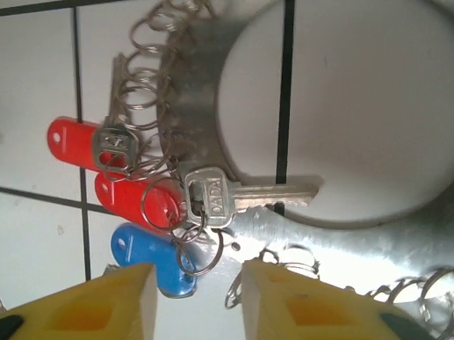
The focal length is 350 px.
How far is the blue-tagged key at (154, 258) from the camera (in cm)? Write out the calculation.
Actual size ≈ 4.8 cm
Edges: (113, 231), (195, 286)
Apparent size = √((195 - 113)² + (286 - 231)²) = 99 px
Depth = focal length · actual size / apparent size = 350 · 4.8 / 99 = 17.0 cm
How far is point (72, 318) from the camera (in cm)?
7.0
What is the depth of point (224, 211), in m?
0.145
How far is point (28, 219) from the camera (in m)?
0.201
